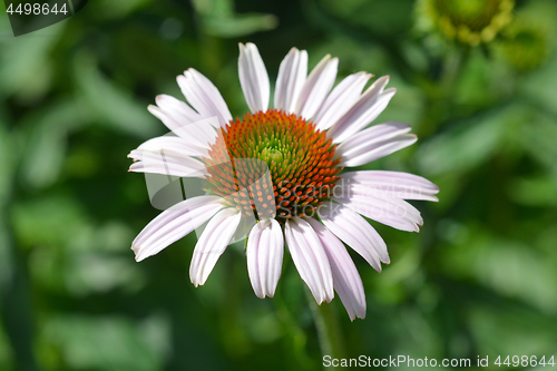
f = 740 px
- the spiky central cone @ (272, 166) width across: 3.5 centimeters
- the pink coneflower flower @ (283, 175) breadth: 7.7 centimeters
- the spiky central cone @ (272, 166) camera range: 19.0 centimeters
